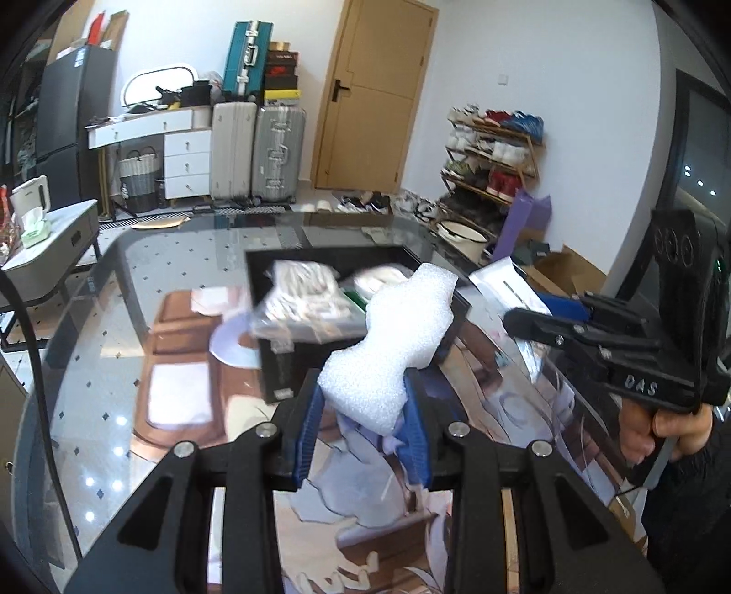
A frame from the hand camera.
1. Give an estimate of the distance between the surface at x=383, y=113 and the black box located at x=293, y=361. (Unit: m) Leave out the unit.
2.71
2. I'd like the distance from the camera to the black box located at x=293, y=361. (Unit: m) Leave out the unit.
0.18
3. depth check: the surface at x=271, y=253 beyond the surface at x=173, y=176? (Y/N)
N
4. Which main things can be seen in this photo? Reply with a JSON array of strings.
["gripper jaws", "white foam piece", "black box", "glass table", "second hand-held gripper", "hand", "suitcases", "shoe rack", "shoes", "door", "white desk with drawers", "refrigerator", "cardboard box"]
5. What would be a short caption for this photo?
Gripper holding white foam over a table
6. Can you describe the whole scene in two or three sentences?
A black gripper with blue-edged jaws holds a white foam piece above a glass table with a colourful picture on it, where a black box holds bagged white items. On the right, a hand operates a second black gripper holding a white packet. Behind the table are a wooden door, suitcases, a white desk with drawers and a rack full of shoes.
